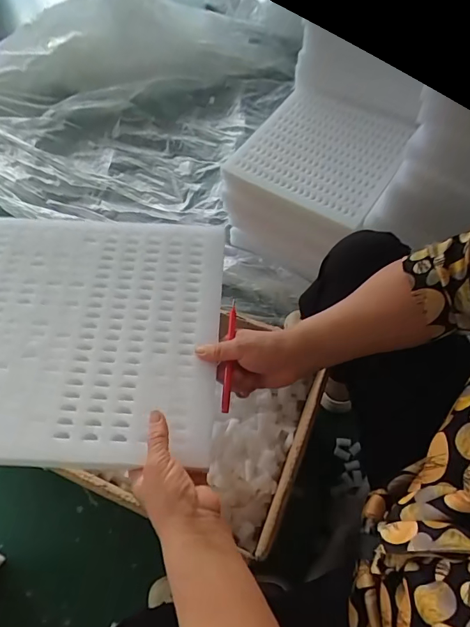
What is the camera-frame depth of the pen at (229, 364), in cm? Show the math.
Edges: (233, 302), (226, 413)
Actual size across the line of sight ≈ 13.3 cm
Apparent size = √((233 − 226)² + (413 − 302)²) = 111 px
Focal length ≈ 420 px
Depth = focal length × actual size / apparent size = 420 × 13.3 / 111 = 50.3 cm
